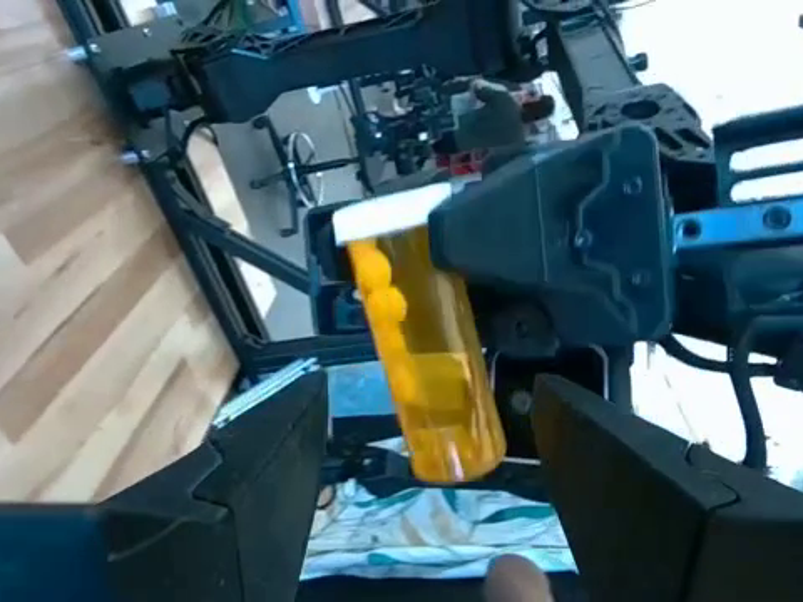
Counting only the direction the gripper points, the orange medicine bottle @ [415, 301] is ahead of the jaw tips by 4.3 cm.
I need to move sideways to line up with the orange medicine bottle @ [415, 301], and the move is 0.4 cm to the left.
